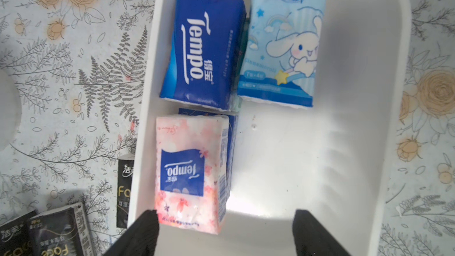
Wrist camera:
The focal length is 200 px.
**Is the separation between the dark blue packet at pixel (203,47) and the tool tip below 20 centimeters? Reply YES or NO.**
YES.

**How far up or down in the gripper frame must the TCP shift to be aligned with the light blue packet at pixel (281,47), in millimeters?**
Up by 65 millimeters.

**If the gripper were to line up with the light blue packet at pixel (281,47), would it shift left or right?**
Right.

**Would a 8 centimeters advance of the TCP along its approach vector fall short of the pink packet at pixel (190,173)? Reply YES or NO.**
NO.

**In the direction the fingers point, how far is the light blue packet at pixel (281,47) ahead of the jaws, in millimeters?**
68 millimeters.

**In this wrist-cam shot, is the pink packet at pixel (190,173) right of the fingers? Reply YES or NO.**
NO.

